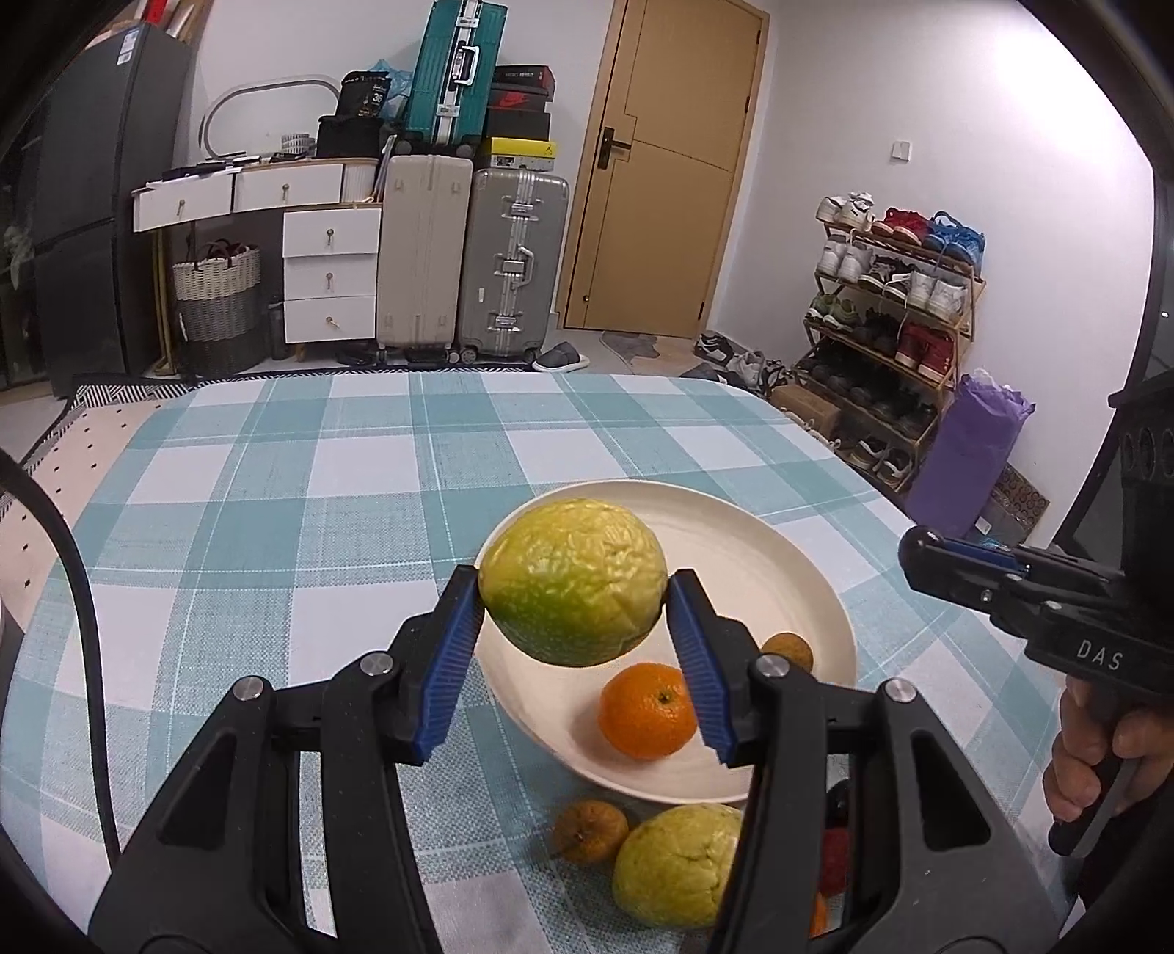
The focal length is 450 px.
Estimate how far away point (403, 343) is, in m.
1.652
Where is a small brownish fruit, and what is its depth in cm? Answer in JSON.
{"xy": [588, 829], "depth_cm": 11.9}
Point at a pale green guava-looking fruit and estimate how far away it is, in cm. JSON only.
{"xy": [572, 581], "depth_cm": 10.3}
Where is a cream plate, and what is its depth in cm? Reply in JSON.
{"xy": [756, 577], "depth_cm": 27.4}
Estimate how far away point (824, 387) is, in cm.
165.5
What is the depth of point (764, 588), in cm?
26.7
